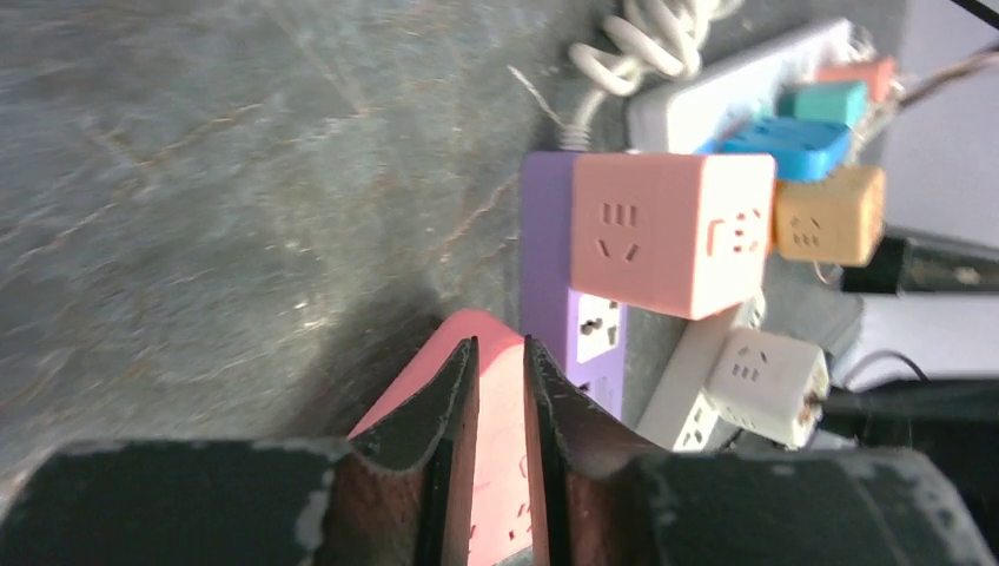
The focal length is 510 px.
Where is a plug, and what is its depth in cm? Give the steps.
Pixel: (768, 382)
Edge pixels: (751, 430), (788, 337)
Apparent size = √((788 - 751)² + (430 - 337)²) = 100 px
Real size ≈ 6.8 cm
Distance = focal length · real size / apparent size = 510 · 6.8 / 100 = 34.7 cm
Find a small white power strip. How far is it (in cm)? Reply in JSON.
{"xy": [688, 111], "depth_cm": 27.1}
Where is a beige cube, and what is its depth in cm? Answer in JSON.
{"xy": [827, 211], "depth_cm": 35.4}
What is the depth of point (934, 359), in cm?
80.7
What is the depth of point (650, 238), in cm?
19.4
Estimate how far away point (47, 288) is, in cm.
12.7
